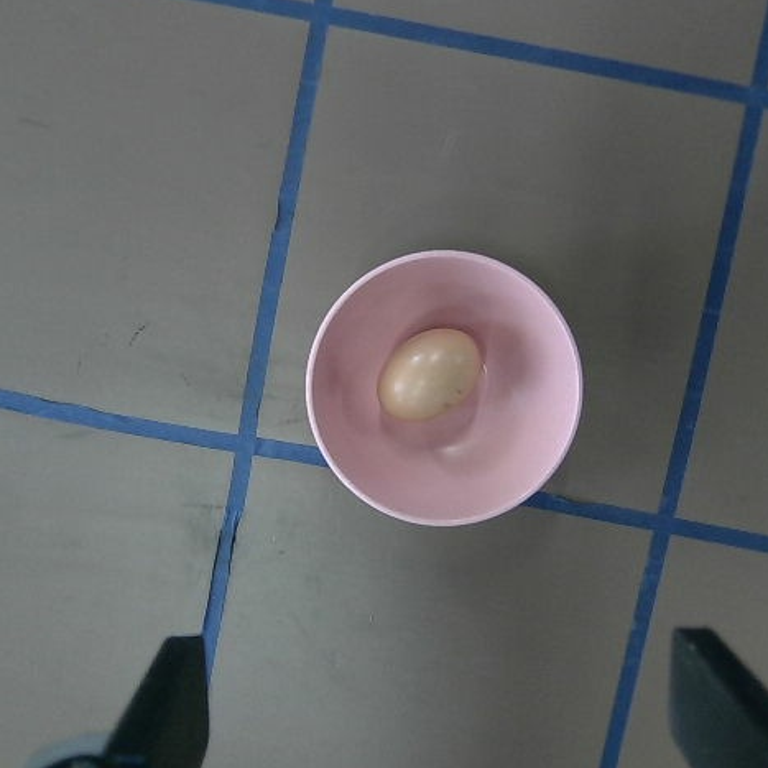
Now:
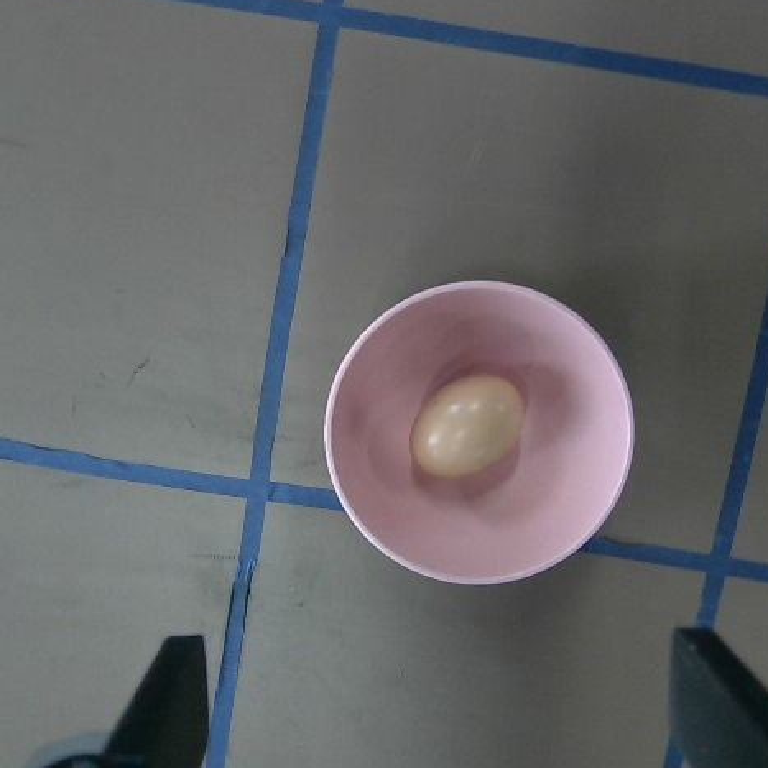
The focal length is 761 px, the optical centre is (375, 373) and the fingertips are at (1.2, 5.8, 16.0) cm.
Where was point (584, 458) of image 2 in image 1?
[537, 410]
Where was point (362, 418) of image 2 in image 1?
[339, 374]
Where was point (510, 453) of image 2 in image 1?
[469, 402]
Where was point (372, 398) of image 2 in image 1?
[348, 355]
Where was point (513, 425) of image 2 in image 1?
[471, 375]
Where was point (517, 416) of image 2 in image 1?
[474, 368]
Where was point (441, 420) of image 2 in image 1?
[405, 368]
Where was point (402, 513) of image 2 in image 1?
[374, 461]
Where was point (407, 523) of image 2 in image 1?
[378, 470]
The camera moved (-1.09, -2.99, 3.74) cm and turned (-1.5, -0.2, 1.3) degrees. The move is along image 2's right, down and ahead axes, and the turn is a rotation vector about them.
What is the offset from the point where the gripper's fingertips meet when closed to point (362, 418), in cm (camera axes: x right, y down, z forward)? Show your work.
In image 1: (339, 374)
Lens distortion: small
Without the rotation = (339, 374) rotated by (1.5, 0.2, -1.3) degrees = (341, 355)
Disparity in y = 355 - 418 = -63 px
Pixels from centre = 355 - 373 = -18 px
Depth = (focal length · move down - pixels from centre · move ahead) / disparity = (761 · (-2.99) - (-18) · 3.74) / (-63) = (-2275.39 - (-67.32)) / (-63) = -2208.07 / (-63) = 35.0 cm
Right of the camera = (x - centre x) · depth / focal length = (362 - 375) · 35.0 / 761 = -0.6 cm
Down from the camera = (y - centre y) · depth / focal length = (418 - 373) · 35.0 / 761 = 2.1 cm
From the fingertips = (right, down, depth) - fingertips = (-0.6, 2.1, 35.0) - (1.2, 5.8, 16.0) = (-1.8, -3.7, 19.0) cm
If I closed now, would that point be between the fingertips? no
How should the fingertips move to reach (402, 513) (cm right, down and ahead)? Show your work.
In image 1: (374, 461)
Lens distortion: small
Without the rotation = (374, 461) rotated by (1.5, 0.2, -1.3) degrees = (378, 441)
Disparity in y = 441 - 513 = -72 px
Pixels from centre = 441 - 373 = 68 px
Depth = (focal length · move down - pixels from centre · move ahead) / disparity = (761 · (-2.99) - 68 · 3.74) / (-72) = (-2275.39 - 254.32) / (-72) = -2529.71 / (-72) = 35.1 cm
Right of the camera = (x - centre x) · depth / focal length = (402 - 375) · 35.1 / 761 = 1.2 cm
Down from the camera = (y - centre y) · depth / focal length = (513 - 373) · 35.1 / 761 = 6.5 cm
From the fingertips = (right, down, depth) - fingertips = (1.2, 6.5, 35.1) - (1.2, 5.8, 16.0) = (0.0, 0.7, 19.1) cm
If I closed now, would that point be between the fingertips? no
